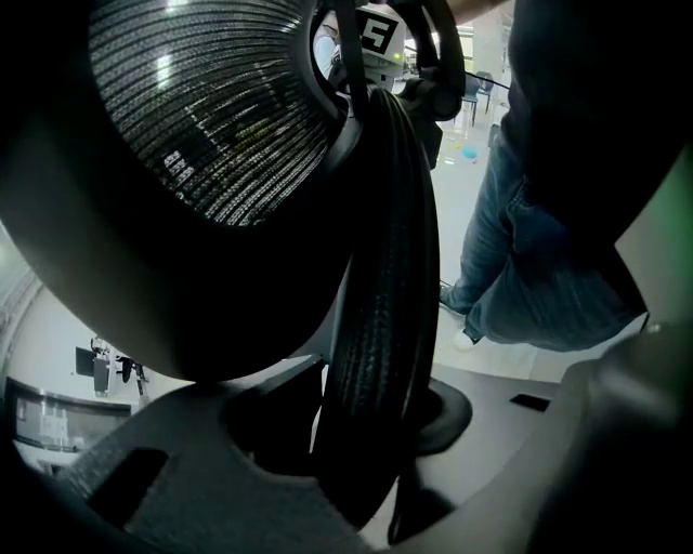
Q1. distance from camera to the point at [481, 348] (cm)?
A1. 77.8

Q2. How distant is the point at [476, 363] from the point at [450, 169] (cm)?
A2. 187.4

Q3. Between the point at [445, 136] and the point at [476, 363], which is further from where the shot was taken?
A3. point at [445, 136]

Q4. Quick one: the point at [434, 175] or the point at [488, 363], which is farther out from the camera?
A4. point at [434, 175]

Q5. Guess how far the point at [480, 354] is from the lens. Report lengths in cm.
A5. 76.8

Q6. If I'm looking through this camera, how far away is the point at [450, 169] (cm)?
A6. 145.9

